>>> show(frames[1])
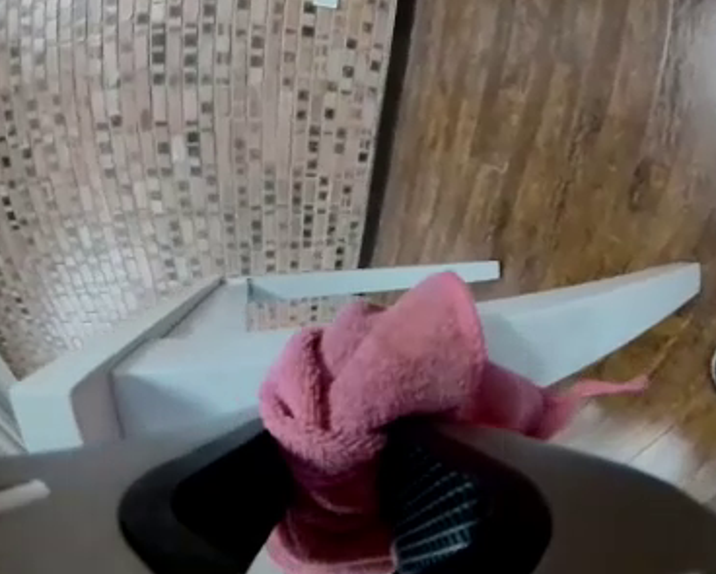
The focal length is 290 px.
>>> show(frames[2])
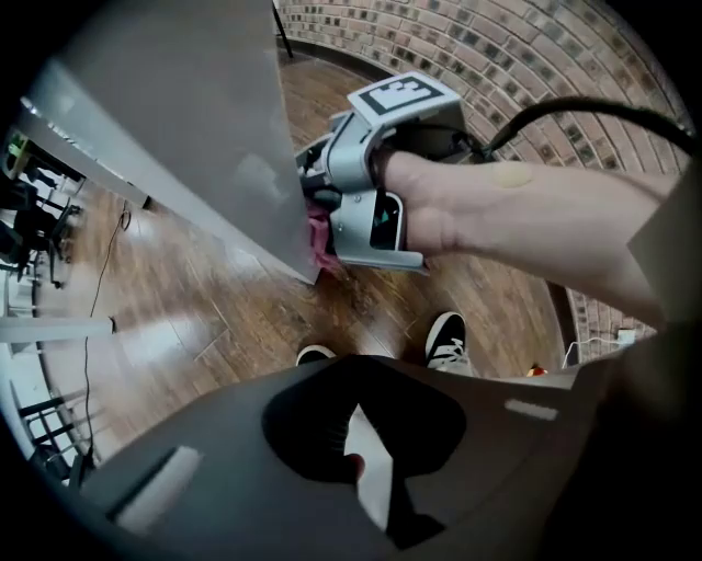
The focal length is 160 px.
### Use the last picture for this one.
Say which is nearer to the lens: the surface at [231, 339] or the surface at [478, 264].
the surface at [231, 339]

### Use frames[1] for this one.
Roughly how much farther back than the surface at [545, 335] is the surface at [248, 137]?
about 85.1 centimetres

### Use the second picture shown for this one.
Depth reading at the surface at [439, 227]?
about 11.3 centimetres

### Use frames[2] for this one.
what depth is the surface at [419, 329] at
about 40.6 centimetres

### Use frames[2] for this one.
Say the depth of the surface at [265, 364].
about 34.9 centimetres

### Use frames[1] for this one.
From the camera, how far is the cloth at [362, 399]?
about 8.1 centimetres

